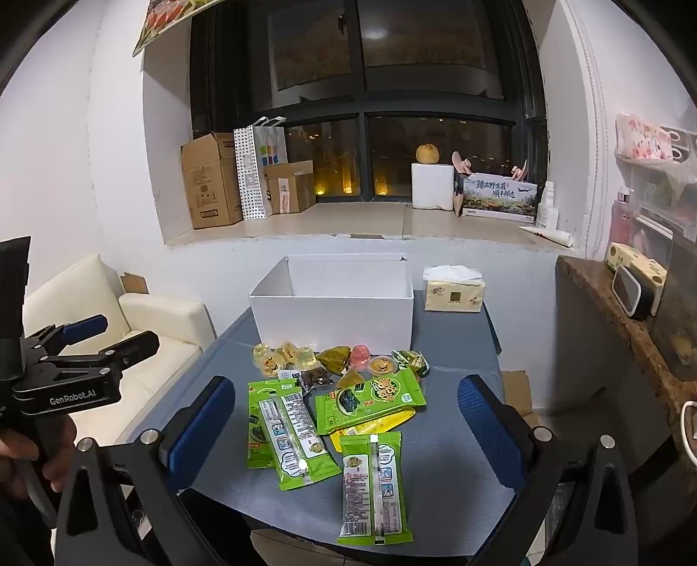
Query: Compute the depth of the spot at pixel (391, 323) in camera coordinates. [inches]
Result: 17.2
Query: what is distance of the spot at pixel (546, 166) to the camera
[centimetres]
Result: 74.6
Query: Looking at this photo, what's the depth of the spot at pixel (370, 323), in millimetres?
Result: 439
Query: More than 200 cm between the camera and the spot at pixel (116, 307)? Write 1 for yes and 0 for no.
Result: 0
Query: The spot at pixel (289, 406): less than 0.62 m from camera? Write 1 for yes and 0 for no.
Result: 1
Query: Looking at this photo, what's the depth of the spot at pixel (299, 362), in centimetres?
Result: 44.4
